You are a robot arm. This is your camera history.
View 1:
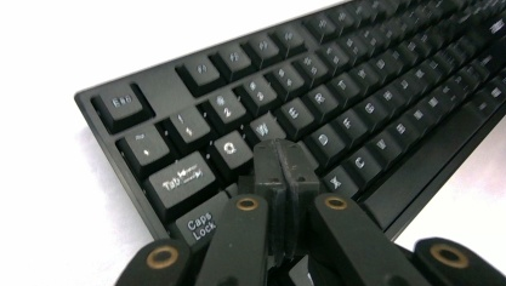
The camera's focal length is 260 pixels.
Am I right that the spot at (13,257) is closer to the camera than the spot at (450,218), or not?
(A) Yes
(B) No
A
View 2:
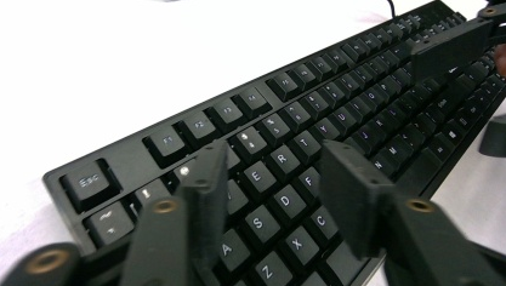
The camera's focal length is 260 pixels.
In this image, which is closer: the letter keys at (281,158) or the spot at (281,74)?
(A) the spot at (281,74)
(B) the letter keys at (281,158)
B
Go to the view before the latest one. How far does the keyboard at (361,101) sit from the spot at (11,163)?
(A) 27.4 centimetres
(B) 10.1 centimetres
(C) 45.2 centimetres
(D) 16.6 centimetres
D
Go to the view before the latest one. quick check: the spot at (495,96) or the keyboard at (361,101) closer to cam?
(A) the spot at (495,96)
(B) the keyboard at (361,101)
B
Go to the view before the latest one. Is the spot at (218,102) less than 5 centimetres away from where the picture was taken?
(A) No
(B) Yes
A
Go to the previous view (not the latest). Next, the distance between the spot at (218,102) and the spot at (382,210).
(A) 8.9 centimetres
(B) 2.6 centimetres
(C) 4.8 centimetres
A
